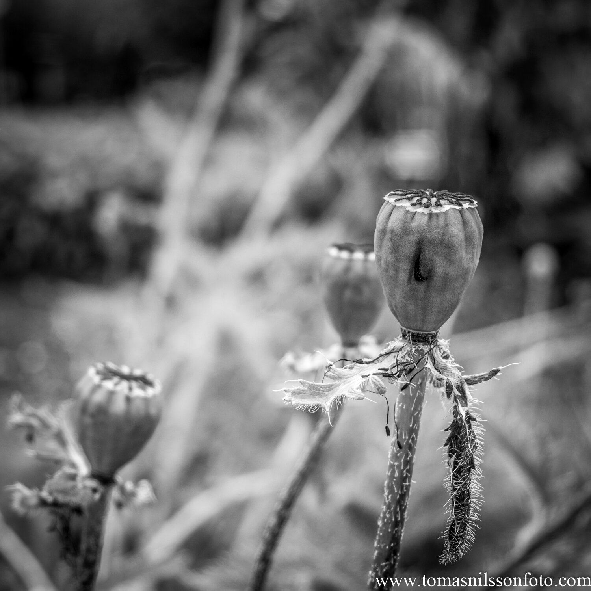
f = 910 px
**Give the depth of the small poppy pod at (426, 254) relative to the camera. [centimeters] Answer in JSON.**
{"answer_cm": 18}

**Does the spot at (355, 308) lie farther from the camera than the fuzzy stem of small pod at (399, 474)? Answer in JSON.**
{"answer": true}

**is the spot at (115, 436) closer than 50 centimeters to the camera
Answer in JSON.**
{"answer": true}

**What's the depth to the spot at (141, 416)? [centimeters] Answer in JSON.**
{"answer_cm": 22}

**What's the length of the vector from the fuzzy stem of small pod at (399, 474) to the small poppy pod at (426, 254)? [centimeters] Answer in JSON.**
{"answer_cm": 5}

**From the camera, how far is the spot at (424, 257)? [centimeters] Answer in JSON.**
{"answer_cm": 18}

